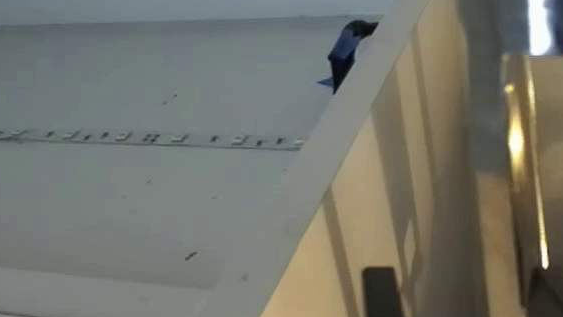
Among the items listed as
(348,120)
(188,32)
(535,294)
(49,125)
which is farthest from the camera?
(188,32)

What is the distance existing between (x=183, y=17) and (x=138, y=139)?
154 millimetres

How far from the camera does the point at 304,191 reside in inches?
9.82

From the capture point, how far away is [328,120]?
287 millimetres

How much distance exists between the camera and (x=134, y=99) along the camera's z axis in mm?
416

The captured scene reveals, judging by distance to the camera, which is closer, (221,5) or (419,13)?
(419,13)

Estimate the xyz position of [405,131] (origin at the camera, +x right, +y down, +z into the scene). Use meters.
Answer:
(0.058, -0.012, 0.344)

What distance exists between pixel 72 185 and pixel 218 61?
12.7cm

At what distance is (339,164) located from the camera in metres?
0.261

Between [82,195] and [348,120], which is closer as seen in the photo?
[348,120]

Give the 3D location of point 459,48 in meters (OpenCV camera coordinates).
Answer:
(0.110, -0.068, 0.456)

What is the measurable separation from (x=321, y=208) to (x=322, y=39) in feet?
0.699

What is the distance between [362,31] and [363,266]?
12.0 centimetres

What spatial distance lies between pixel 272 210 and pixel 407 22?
15.3cm

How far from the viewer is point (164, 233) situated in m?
0.304

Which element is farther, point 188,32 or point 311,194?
point 188,32

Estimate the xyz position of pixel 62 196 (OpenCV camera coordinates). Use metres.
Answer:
(-0.100, 0.018, 0.345)

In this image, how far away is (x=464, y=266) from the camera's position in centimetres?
50.5

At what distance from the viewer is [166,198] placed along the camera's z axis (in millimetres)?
326

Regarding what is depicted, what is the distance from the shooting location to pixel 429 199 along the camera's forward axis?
394mm

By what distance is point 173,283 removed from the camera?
276 mm

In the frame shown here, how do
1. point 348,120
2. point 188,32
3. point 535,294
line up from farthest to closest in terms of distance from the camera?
point 188,32, point 348,120, point 535,294
